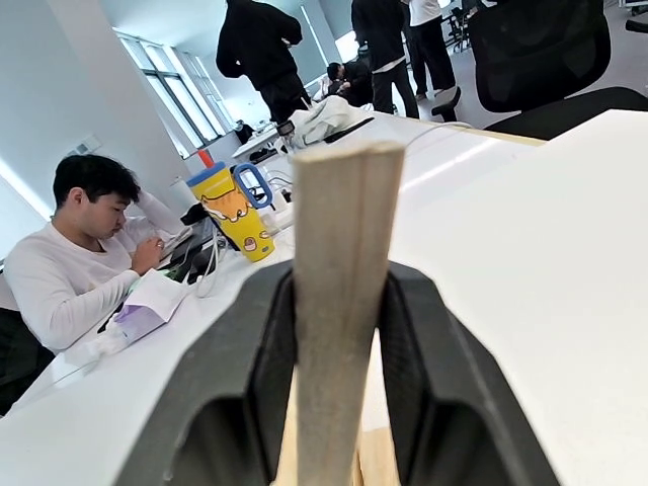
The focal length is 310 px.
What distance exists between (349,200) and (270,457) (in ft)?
0.193

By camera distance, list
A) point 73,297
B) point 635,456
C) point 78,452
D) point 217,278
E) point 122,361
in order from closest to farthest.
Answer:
point 635,456
point 78,452
point 122,361
point 217,278
point 73,297

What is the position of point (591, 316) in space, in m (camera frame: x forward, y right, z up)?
(0.238, 0.204, -0.046)

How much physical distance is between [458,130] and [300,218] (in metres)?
0.768

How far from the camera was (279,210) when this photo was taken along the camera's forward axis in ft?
2.542

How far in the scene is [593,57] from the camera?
42.40 inches

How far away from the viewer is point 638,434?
170 mm

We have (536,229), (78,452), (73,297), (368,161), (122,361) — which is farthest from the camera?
(73,297)

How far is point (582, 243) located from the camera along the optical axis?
0.296m

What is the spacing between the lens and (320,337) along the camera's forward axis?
86mm

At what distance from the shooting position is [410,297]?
7.0cm

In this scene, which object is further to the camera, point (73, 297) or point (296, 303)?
point (73, 297)

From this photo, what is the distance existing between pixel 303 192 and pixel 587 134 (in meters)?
0.556

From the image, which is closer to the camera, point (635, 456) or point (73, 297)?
point (635, 456)

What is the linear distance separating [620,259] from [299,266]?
0.318m

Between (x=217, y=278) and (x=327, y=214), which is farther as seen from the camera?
(x=217, y=278)

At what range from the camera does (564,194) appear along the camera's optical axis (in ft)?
1.194

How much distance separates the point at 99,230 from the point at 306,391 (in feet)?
3.923

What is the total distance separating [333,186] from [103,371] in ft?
2.320

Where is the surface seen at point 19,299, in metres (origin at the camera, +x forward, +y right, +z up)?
(0.800, -0.814, -0.111)

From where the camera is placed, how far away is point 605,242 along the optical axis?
0.284 metres

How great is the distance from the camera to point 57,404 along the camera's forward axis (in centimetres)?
55.9

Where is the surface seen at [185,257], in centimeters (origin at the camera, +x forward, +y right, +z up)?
(94.1, -43.8, -0.2)
